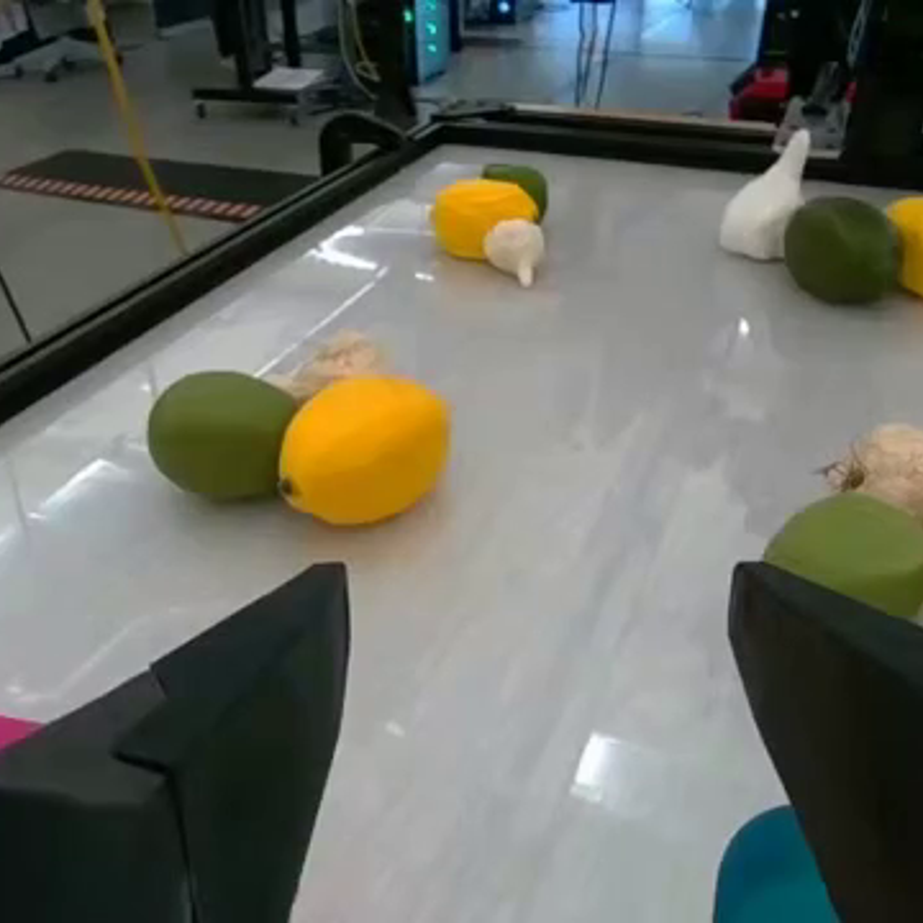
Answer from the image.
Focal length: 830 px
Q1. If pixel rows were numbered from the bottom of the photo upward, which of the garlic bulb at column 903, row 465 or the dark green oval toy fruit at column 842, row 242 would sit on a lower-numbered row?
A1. the garlic bulb

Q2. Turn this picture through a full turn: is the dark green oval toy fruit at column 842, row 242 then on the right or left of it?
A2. right

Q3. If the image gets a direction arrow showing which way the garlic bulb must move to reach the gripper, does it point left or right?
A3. left

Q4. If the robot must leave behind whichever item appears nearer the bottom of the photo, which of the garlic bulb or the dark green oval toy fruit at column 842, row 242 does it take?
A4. the dark green oval toy fruit

